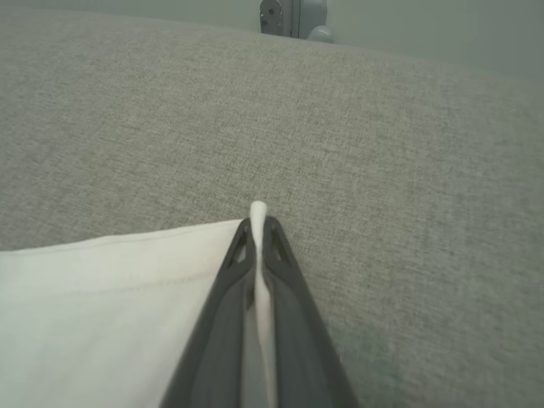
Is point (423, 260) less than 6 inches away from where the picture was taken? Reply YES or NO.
YES
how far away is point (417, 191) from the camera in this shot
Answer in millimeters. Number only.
99
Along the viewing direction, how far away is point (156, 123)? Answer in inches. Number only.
4.5
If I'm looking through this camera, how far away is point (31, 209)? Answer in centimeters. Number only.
9.3
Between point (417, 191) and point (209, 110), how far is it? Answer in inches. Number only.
3.4
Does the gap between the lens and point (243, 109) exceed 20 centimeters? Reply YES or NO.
NO
